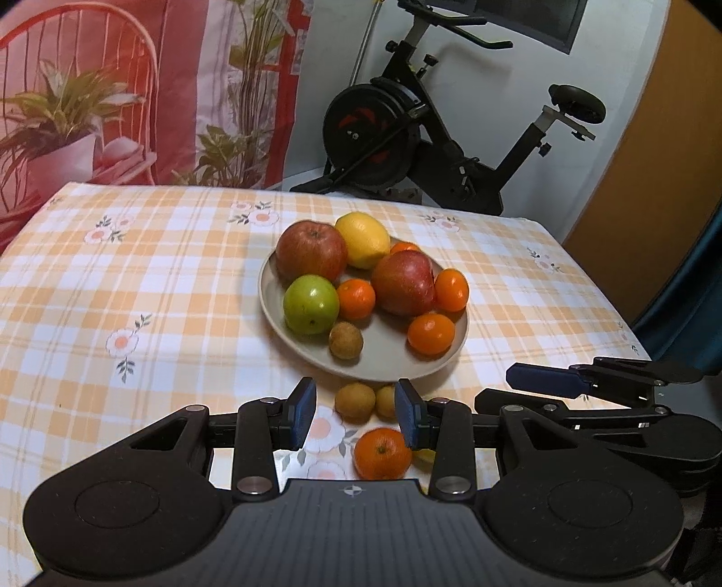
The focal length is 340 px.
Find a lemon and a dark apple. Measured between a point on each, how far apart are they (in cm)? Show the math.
Lemon: pixel (367, 239), depth: about 32.3 cm
Dark apple: pixel (309, 247), depth: about 28.1 cm
Difference in the image plane: about 5.2 cm
Depth difference = 32.3 - 28.1 = 4.2 cm
Total distance = sqrt(difference in the image plane^2 + depth difference^2) = sqrt(5.2^2 + 4.2^2) = 6.7 cm
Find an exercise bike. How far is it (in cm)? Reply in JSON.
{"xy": [374, 145], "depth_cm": 126.4}
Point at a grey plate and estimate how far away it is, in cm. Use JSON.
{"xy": [387, 359], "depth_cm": 28.1}
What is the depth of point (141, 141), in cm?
51.0
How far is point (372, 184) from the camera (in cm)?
139.9
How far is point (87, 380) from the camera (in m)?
0.200
